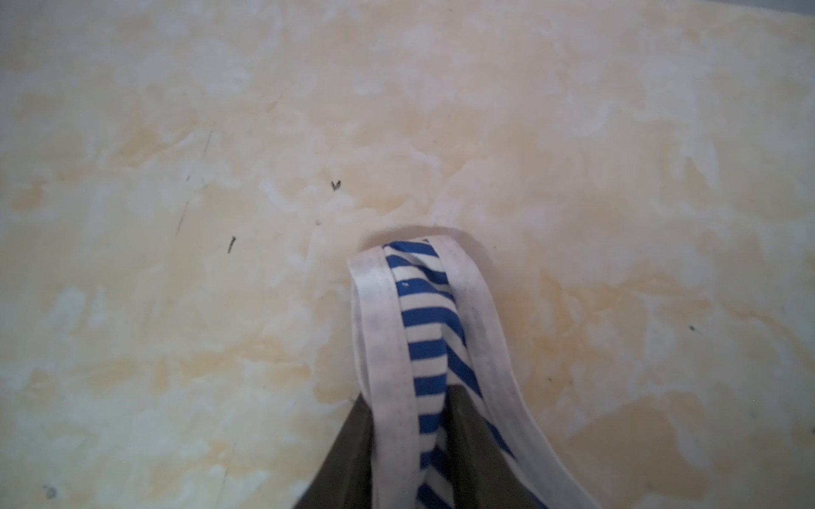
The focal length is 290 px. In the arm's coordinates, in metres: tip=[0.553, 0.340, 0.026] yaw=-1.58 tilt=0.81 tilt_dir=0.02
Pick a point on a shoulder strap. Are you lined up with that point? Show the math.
Shoulder strap: pixel (414, 336)
Spot straight below the gripper: (409, 414)
Error right in the image ≈ 0.002 m
Error up in the image ≈ 0.023 m
Image right, in the arm's axes = (cos(yaw), sin(yaw)) = (cos(-1.58), sin(-1.58)) = (-0.009, -1.000)
Image up, in the arm's axes = (-sin(yaw), cos(yaw)) = (1.000, -0.009)
Move = error right × image right + error up × image up = 0.002 × (-0.009, -1.000) + 0.023 × (1.000, -0.009) = (0.023, -0.002) m
New position = tip + move = (0.553, 0.340) + (0.023, -0.002) = (0.576, 0.338) m
Distance to move = √(0.023² + (-0.002)²) = 0.023 m
Lined up (within 0.02 m)? 0.023 ≥ 0.02, so no
